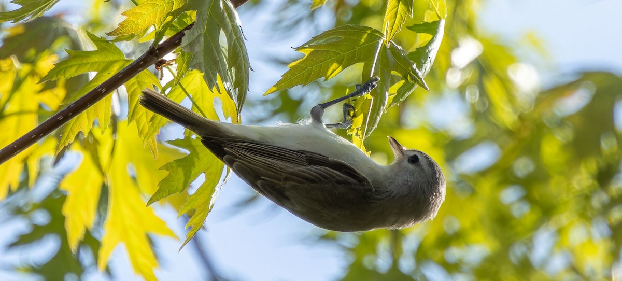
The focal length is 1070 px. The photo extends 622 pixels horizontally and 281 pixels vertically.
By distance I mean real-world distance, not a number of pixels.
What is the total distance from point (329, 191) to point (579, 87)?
2.76 m

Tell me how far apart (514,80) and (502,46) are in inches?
27.8

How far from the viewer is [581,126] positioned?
6.43m

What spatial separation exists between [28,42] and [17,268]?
3019mm

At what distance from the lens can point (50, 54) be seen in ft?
18.1

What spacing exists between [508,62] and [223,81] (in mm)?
5809

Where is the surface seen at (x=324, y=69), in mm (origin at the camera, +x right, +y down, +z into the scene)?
(51, -265, 3971)

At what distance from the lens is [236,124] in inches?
179

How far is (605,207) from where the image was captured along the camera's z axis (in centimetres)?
639

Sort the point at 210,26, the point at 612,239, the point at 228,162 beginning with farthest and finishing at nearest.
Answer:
the point at 612,239, the point at 228,162, the point at 210,26

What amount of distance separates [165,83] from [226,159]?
68 centimetres

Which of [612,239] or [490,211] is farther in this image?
[490,211]

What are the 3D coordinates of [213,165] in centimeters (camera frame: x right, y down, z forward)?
(-43, 11, 468)

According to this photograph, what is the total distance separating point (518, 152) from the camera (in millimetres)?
8234

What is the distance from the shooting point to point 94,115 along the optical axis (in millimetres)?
4371

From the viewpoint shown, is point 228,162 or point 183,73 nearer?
point 183,73

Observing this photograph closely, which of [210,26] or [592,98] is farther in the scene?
[592,98]

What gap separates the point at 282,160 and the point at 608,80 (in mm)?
2580

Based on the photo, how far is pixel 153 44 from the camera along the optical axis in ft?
11.7

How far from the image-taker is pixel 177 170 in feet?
14.3

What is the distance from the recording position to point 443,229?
8664mm

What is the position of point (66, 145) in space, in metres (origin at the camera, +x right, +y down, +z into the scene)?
(-1.01, 0.02, 4.41)

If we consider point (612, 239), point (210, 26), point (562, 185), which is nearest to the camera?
point (210, 26)
